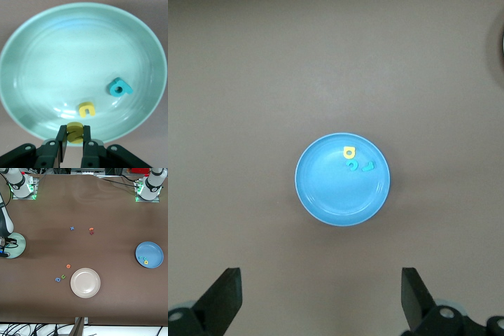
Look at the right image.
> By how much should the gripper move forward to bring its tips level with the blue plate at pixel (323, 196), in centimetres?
Close to 42.2 cm.
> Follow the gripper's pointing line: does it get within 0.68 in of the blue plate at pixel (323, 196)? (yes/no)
no
